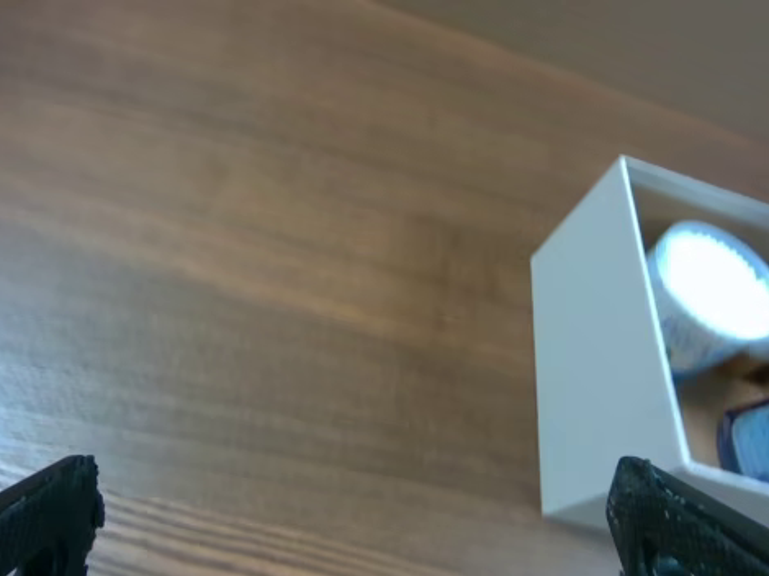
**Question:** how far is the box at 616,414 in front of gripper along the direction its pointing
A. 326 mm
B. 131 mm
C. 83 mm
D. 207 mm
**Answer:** B

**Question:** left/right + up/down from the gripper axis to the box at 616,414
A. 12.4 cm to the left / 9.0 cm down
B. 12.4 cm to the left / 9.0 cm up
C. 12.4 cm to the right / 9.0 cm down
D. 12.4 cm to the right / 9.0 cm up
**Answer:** C

